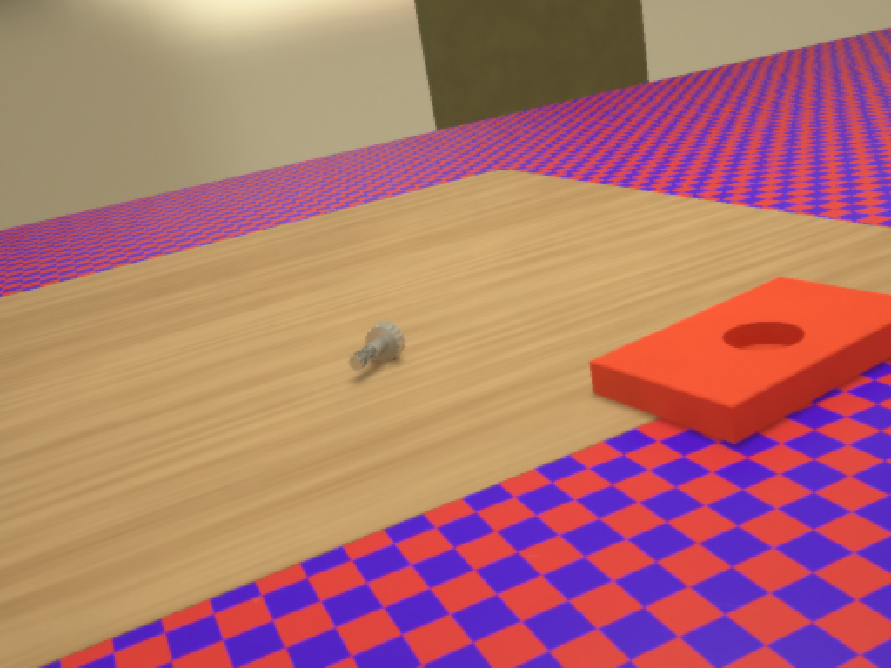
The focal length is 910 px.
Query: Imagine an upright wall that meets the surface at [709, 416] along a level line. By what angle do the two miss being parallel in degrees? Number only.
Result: 0
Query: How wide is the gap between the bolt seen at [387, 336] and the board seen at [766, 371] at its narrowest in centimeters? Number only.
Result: 8
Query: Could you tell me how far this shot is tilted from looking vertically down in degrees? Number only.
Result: 71
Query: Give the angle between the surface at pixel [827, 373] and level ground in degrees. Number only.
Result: 90
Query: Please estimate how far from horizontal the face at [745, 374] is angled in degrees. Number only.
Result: 0
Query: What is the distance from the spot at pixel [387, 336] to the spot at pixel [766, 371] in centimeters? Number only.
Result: 14
